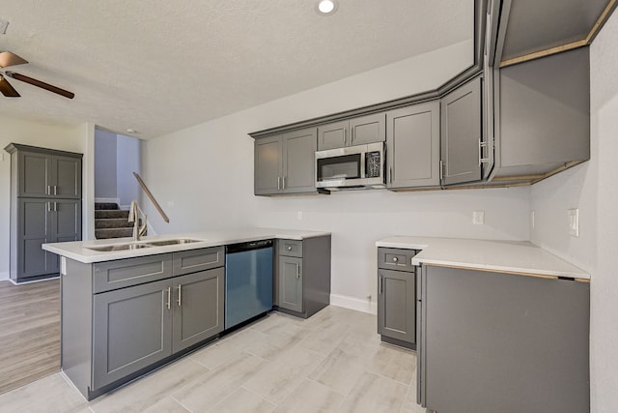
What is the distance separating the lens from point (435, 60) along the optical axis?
8.59ft

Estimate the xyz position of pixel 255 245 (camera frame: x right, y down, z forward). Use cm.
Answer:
(-54, 39, 268)

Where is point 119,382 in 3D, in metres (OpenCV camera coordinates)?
(-1.23, 1.14, 1.72)

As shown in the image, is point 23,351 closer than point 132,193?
Yes

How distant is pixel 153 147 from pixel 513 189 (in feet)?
20.2

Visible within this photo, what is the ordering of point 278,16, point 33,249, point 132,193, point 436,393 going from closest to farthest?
1. point 436,393
2. point 278,16
3. point 33,249
4. point 132,193

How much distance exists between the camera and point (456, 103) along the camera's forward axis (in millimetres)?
2059

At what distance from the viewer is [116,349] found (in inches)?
65.3

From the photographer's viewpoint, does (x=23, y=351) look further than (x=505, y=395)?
Yes

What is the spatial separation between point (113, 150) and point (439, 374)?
8.01 m

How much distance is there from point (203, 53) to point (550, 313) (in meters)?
3.24

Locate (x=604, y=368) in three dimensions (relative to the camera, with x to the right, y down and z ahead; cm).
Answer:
(108, 59, 97)

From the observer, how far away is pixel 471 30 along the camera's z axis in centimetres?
229

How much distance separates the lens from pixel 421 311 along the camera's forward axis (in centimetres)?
147

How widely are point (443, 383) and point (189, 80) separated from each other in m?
3.71

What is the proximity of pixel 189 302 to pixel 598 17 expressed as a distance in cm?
268

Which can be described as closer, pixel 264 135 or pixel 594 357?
pixel 594 357

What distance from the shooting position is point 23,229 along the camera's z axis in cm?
419

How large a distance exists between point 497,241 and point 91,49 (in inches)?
161

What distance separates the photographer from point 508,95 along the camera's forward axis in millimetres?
1346

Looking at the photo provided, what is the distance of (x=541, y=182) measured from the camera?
5.99ft

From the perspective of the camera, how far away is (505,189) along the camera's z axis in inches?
88.7

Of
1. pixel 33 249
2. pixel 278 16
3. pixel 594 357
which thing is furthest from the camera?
pixel 33 249
